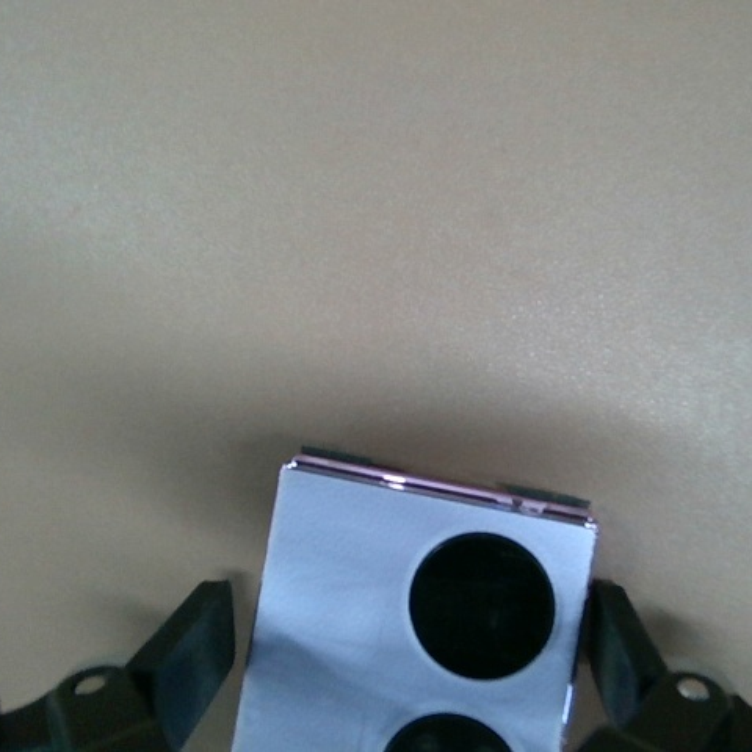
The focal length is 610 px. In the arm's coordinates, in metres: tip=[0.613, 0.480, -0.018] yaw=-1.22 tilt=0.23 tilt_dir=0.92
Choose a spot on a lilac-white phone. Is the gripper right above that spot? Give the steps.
Lilac-white phone: pixel (430, 627)
Spot straight below the gripper: (416, 599)
Offset right in the image ≈ 0.009 m
Offset up in the image ≈ 0.003 m
Image right, in the arm's axes = (cos(yaw), sin(yaw)) = (cos(-1.22), sin(-1.22)) = (0.344, -0.939)
Image up, in the arm's axes = (-sin(yaw), cos(yaw)) = (0.939, 0.344)
Move = offset right × image right + offset up × image up = 0.009 × (0.344, -0.939) + 0.003 × (0.939, 0.344) = (0.006, -0.007) m
New position = tip + move = (0.613, 0.480) + (0.006, -0.007) = (0.619, 0.473) m
Length of the move = √(0.006² + (-0.007)²) = 0.009 m
Lined up (within 0.02 m)? 0.009 < 0.02, so yes
